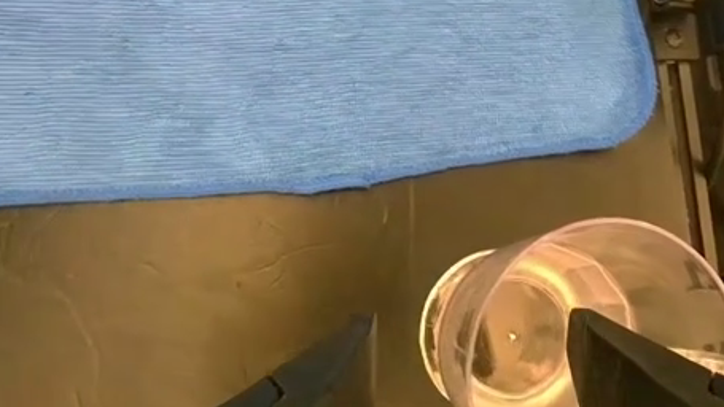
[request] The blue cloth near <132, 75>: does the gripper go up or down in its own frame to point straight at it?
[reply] Up.
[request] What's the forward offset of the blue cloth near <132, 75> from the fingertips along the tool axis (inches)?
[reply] About 3.5 in.
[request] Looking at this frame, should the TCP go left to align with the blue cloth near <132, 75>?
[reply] Yes.
